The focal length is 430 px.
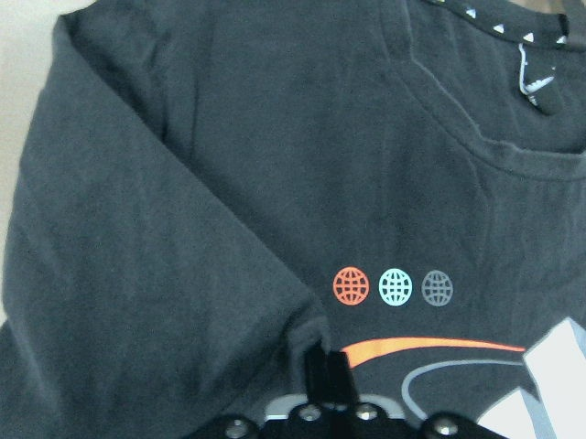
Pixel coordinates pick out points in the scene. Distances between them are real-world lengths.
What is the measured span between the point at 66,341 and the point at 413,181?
7.15 inches

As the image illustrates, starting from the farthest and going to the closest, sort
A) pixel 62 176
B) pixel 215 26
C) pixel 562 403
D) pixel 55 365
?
pixel 215 26
pixel 562 403
pixel 62 176
pixel 55 365

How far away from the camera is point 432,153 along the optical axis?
0.241m

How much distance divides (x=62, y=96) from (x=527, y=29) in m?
0.276

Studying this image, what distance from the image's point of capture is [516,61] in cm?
27.2

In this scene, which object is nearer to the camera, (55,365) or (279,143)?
(55,365)

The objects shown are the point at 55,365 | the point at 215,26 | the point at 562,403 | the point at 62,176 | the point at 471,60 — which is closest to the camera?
the point at 55,365

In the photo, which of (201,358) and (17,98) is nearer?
(201,358)

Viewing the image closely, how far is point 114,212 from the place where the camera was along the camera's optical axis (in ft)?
0.552

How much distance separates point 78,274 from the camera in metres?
0.159

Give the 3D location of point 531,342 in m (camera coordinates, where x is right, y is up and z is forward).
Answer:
(0.119, -0.061, 0.213)

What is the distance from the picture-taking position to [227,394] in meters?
0.156

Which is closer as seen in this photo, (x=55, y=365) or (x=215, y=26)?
(x=55, y=365)

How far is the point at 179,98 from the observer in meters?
0.203

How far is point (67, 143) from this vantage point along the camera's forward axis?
17.3cm

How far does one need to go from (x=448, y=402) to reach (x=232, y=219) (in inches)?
5.08

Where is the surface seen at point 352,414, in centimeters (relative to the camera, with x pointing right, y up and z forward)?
(1.5, -5.0, 10.9)

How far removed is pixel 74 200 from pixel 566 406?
9.11 inches

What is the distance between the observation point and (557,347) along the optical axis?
0.204m

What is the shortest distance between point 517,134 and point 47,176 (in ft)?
0.836

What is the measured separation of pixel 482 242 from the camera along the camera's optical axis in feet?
0.781

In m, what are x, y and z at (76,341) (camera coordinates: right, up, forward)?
(-0.078, -0.043, 0.152)

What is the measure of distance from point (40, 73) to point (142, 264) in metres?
0.104
